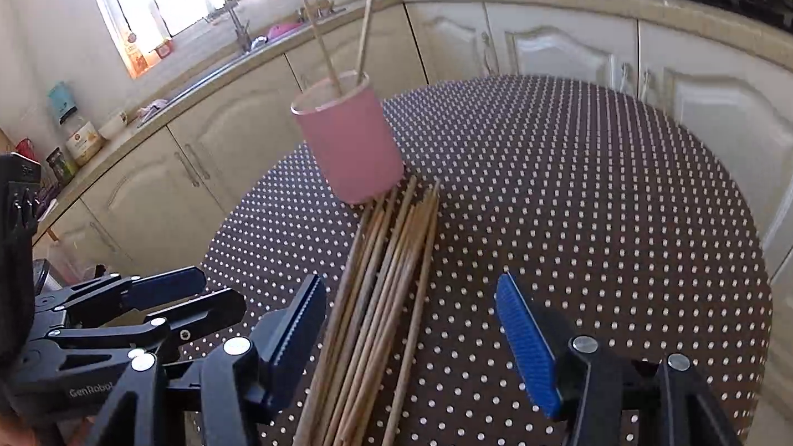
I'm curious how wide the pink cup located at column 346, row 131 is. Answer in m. 0.076 m
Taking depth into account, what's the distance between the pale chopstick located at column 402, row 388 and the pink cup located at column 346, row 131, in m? 0.210 m
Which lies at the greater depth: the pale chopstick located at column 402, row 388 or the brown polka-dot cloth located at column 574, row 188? the brown polka-dot cloth
